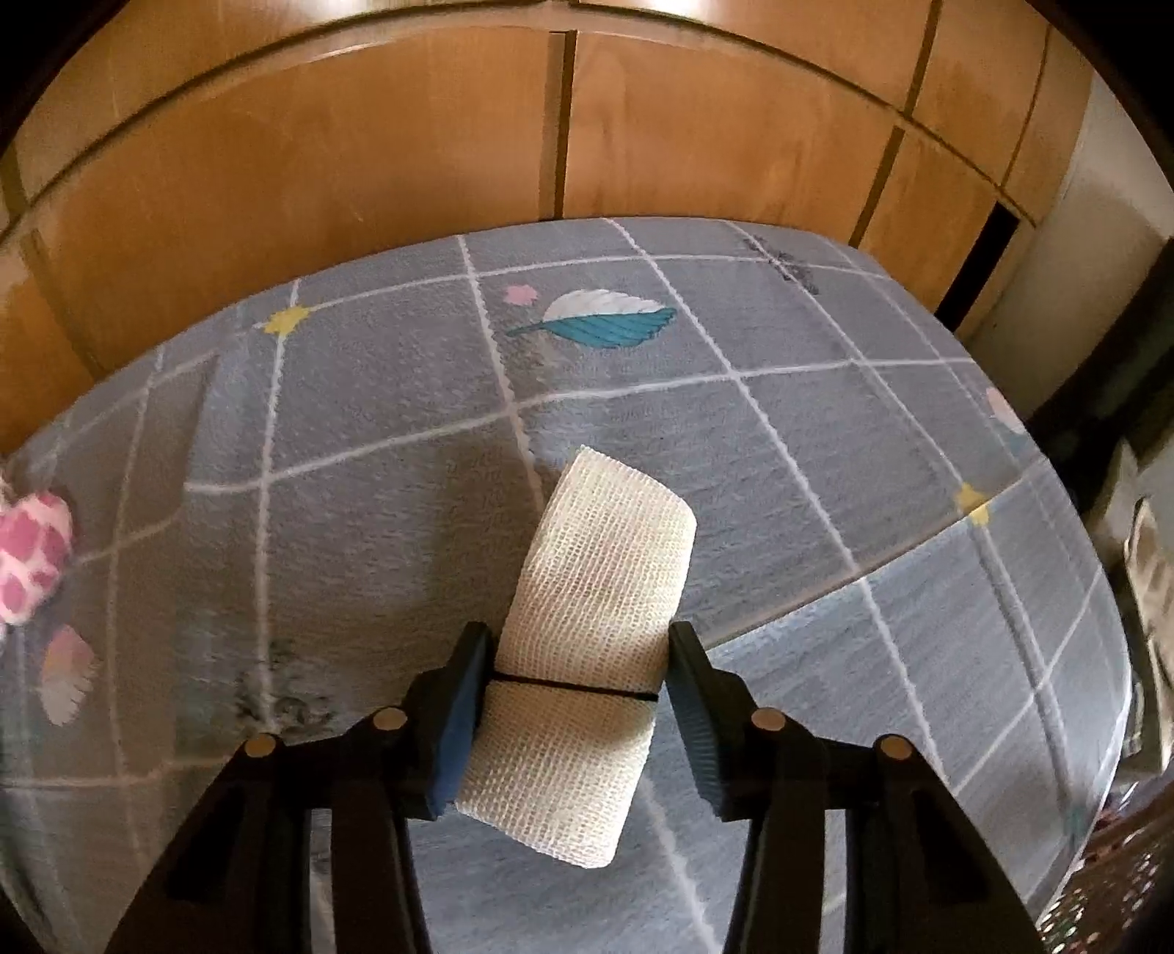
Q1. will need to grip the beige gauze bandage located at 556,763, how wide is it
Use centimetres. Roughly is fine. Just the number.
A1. 4

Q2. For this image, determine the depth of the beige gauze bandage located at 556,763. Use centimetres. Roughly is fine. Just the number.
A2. 9

